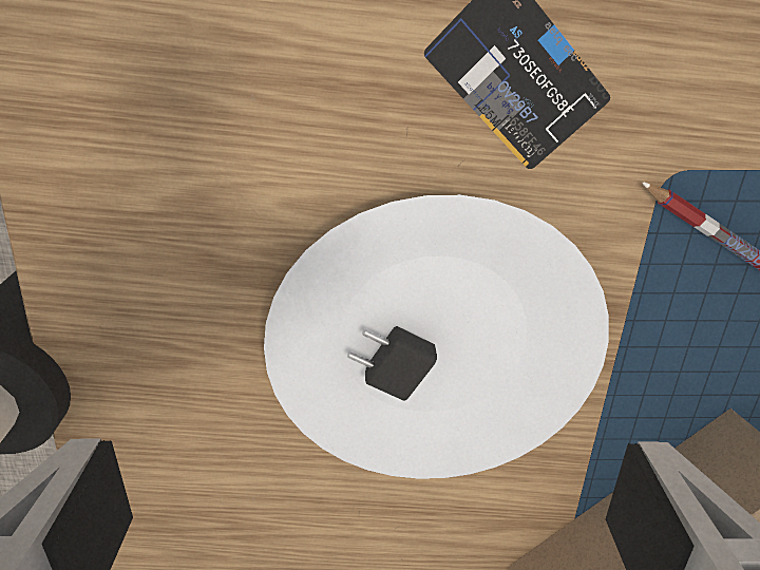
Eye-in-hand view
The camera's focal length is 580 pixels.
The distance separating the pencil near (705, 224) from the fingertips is 31.0 cm.
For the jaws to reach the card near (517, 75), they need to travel 7.2 cm right, 1.4 cm up and 24.8 cm forward.
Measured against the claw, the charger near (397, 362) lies right.
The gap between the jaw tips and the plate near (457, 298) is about 27.4 cm.
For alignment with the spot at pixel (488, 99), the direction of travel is right.
